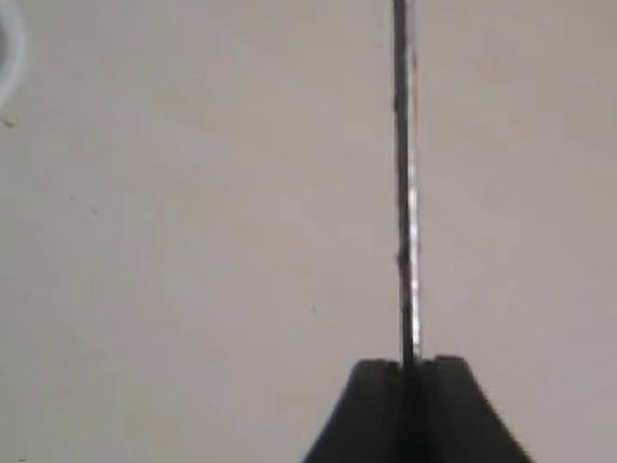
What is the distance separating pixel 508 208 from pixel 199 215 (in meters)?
0.135

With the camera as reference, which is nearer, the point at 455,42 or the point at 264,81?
the point at 264,81

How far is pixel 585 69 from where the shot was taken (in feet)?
1.300

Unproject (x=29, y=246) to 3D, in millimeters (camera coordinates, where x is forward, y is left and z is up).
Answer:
(303, 94, -5)

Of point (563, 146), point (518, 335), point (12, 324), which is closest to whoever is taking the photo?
point (12, 324)

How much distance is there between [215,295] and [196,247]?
0.019 m

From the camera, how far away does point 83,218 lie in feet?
1.017

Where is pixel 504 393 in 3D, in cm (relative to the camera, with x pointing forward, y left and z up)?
(34.7, -8.1, -6.7)

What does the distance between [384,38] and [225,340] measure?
147 mm

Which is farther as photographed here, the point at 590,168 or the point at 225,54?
the point at 590,168

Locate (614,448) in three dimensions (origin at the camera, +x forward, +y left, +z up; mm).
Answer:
(357, -131, -93)

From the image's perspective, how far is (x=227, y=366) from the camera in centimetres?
31.5

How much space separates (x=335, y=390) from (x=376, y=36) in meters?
0.151

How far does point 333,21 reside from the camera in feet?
1.175

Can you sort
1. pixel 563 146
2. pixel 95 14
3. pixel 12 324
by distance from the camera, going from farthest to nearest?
pixel 563 146 → pixel 95 14 → pixel 12 324

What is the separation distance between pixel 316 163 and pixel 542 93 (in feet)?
0.396

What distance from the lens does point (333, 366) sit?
1.074ft

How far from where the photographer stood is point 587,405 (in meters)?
0.357

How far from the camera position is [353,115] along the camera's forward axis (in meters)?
0.352

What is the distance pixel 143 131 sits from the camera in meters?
0.323

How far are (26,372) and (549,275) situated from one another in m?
0.212

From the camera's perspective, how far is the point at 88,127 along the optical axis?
317mm
